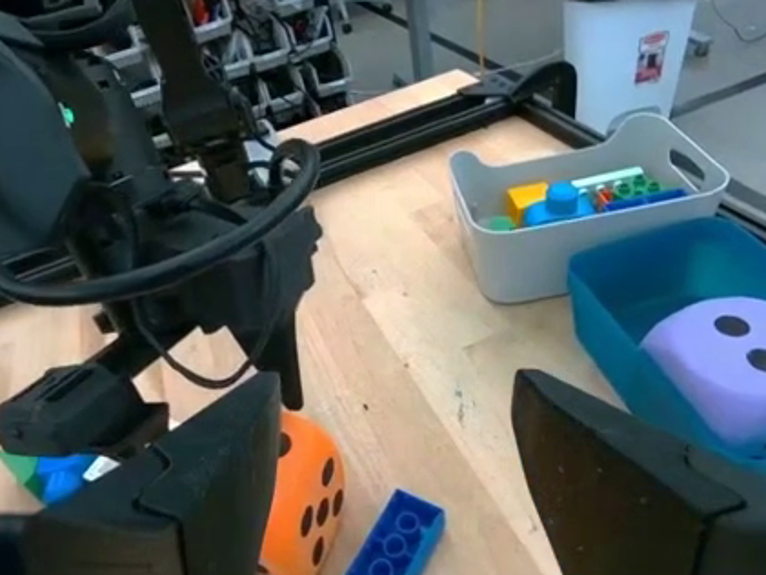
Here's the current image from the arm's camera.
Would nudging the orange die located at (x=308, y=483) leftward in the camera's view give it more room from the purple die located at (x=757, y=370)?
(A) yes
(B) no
(A) yes
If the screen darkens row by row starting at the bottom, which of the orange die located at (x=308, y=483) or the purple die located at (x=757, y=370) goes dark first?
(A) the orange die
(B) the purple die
(A) the orange die
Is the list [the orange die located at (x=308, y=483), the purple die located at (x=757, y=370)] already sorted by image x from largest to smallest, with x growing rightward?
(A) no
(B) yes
(A) no
